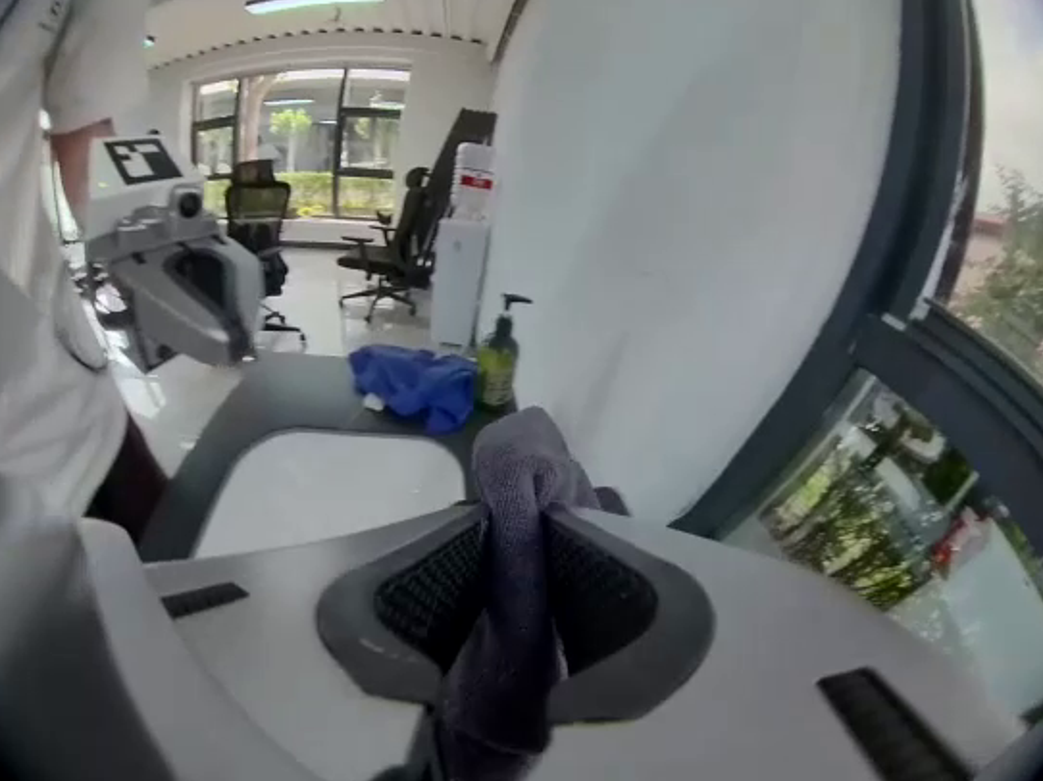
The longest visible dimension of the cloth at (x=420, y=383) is 0.180 meters.
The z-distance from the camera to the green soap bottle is 0.411 meters.
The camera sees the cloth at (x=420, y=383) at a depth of 0.411 meters.
